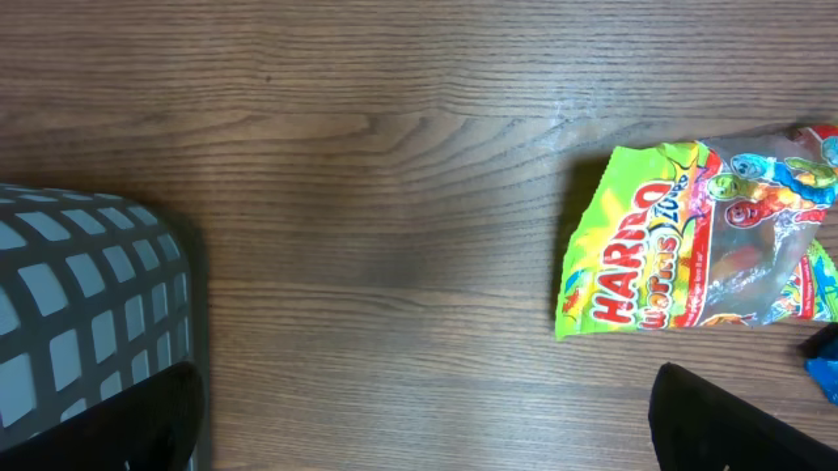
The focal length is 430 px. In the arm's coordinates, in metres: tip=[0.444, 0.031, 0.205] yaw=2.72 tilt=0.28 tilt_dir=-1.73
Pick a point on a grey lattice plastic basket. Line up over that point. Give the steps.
Grey lattice plastic basket: pixel (97, 313)
Going straight down, the gripper lands at: (441, 230)
Gap right in the picture: about -0.156 m
Gap up in the picture: about -0.023 m
Picture right, in the arm's axes = (cos(yaw), sin(yaw)) = (cos(2.72), sin(2.72)) = (-0.912, 0.409)
Picture up, in the arm's axes = (-sin(yaw), cos(yaw)) = (-0.409, -0.912)
Move = gap right * picture right + gap up * picture up = -0.156 * (-0.912, 0.409) + (-0.023) * (-0.409, -0.912) = (0.152, -0.043) m
Target = tip + move = (0.444, 0.031) + (0.152, -0.043) = (0.596, -0.012) m
Length of the move = sqrt(0.152^2 + (-0.043)^2) = 0.158 m
Already lined up (within 0.02 m)? 0.158 >= 0.02, so no
